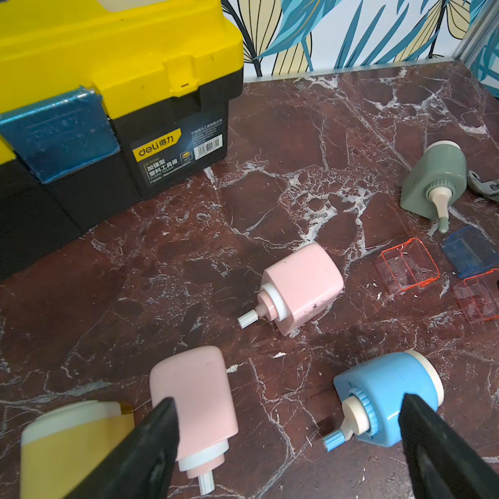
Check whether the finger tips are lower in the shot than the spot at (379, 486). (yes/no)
No.
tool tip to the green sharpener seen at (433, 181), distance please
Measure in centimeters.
Estimated at 35.1 cm.
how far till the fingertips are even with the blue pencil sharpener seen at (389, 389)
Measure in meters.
Approx. 0.089 m.
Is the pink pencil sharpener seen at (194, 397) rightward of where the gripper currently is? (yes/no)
no
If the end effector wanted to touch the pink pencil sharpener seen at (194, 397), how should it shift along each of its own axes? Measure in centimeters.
Move the gripper 6.9 cm to the left, 9.3 cm down and 7.2 cm forward.
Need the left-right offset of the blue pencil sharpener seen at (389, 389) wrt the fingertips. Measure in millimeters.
My estimate is 79 mm to the right.
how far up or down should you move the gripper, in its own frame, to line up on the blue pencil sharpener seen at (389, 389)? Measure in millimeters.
It's 108 mm down in the gripper's frame.
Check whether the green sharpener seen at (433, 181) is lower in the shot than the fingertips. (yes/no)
No.
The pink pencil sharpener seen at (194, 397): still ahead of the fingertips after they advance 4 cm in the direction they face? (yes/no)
yes
